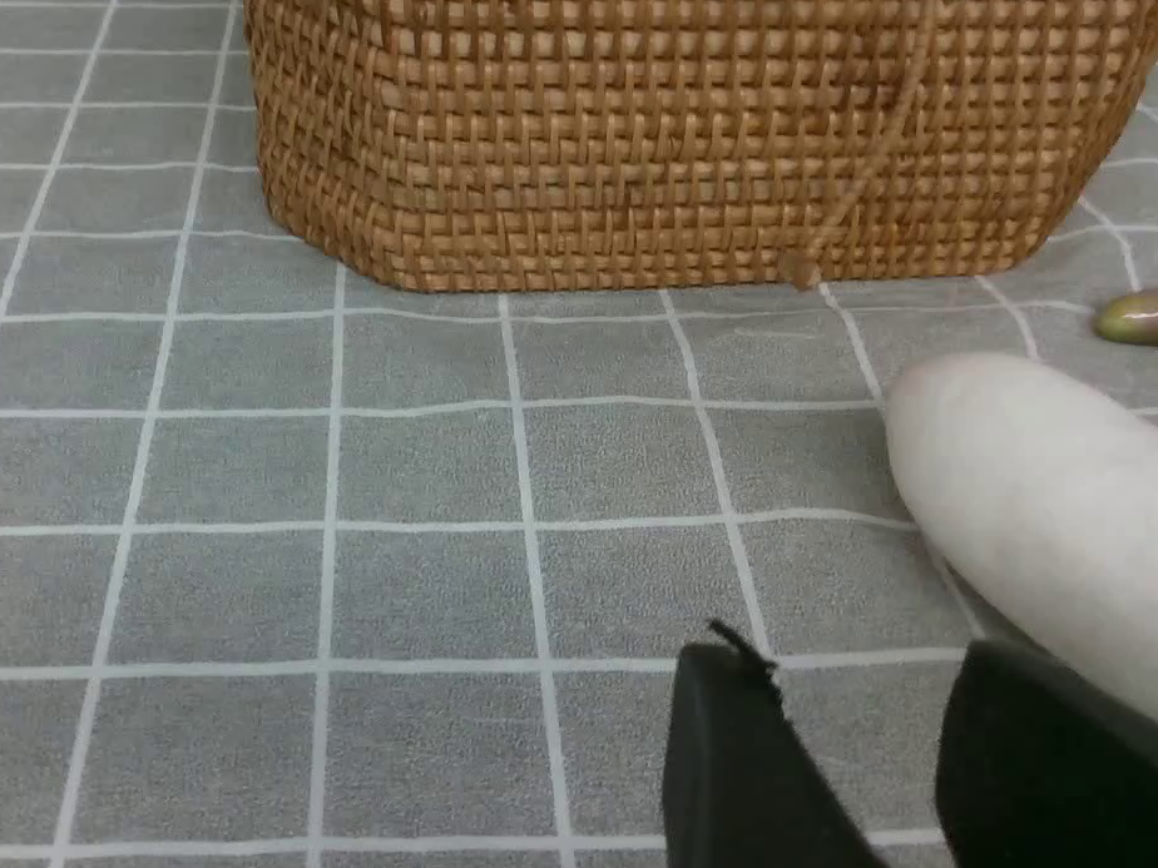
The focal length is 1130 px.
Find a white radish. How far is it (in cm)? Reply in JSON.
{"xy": [1052, 490], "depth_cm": 22.9}
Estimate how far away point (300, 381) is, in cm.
30.4
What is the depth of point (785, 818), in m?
0.080
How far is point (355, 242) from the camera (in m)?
0.329
